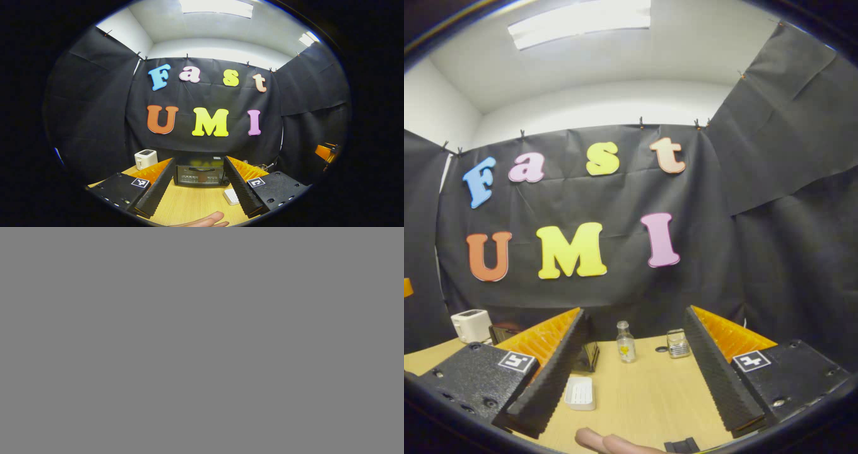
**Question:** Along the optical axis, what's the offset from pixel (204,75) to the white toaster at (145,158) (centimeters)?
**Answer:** -45.0

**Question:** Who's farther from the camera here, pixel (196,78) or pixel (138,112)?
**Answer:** pixel (196,78)

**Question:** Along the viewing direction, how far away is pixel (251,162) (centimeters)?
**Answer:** 81.8

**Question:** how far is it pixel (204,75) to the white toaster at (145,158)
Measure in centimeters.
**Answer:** 101.2

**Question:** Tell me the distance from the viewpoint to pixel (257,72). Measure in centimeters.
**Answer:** 103.1

